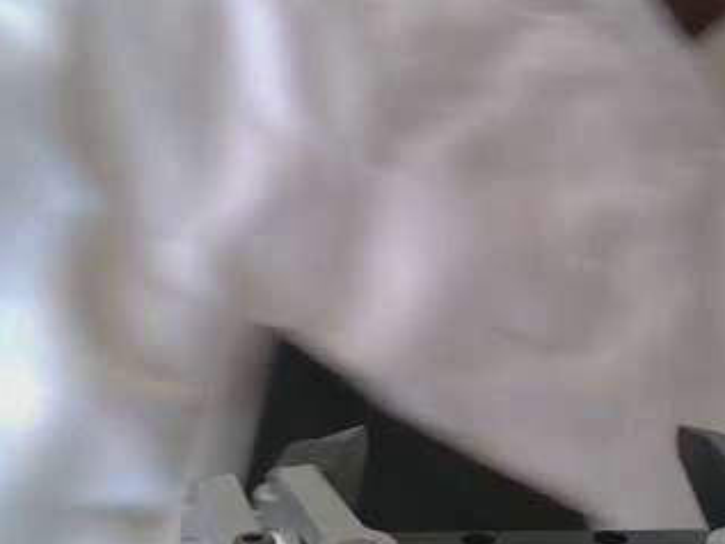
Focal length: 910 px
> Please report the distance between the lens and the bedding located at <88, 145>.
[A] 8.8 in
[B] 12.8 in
B
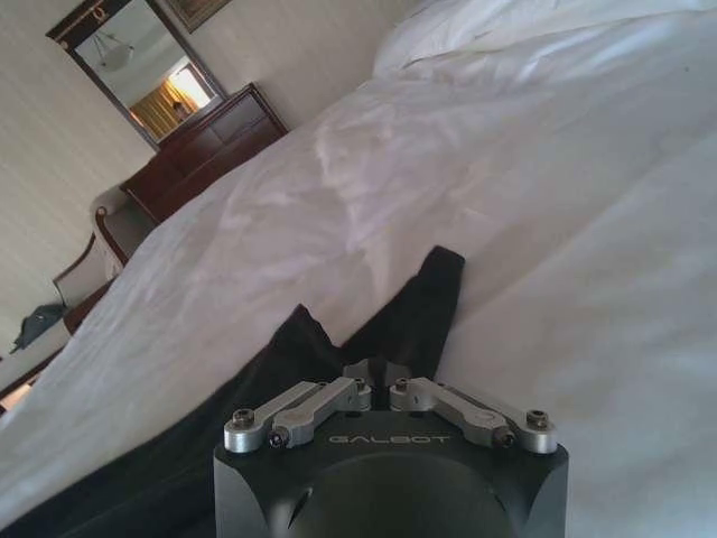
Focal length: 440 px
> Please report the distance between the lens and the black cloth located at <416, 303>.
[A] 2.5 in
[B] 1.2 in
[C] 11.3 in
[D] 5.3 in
C
